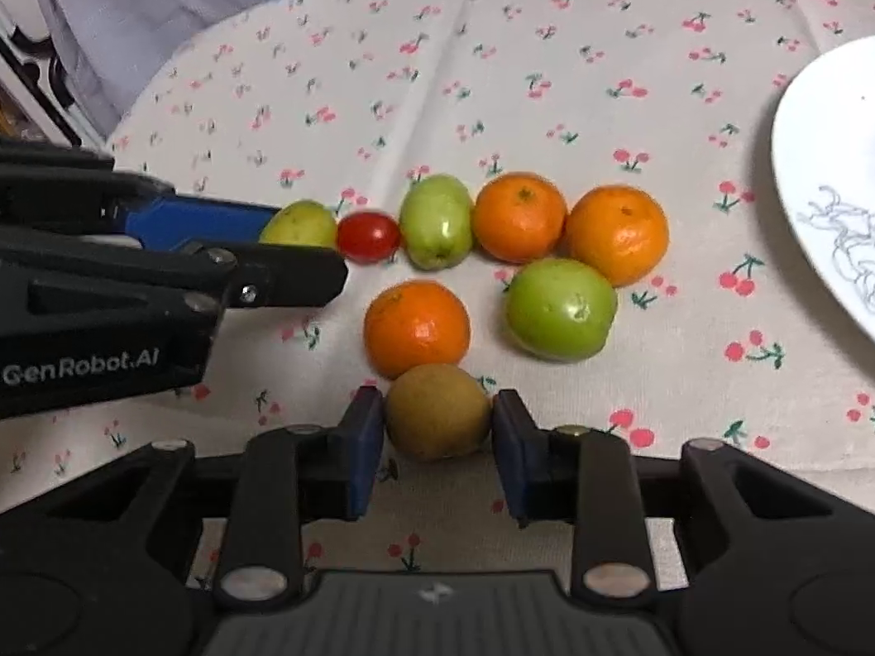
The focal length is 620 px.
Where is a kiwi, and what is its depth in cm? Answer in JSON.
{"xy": [439, 411], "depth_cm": 13.8}
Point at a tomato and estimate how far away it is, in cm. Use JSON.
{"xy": [369, 237], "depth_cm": 22.1}
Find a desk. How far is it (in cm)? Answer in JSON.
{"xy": [609, 74], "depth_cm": 26.3}
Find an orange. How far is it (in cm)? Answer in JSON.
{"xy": [416, 328], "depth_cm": 17.5}
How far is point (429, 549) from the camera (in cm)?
15.4
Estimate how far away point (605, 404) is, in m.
0.169
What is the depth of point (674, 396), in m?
0.163
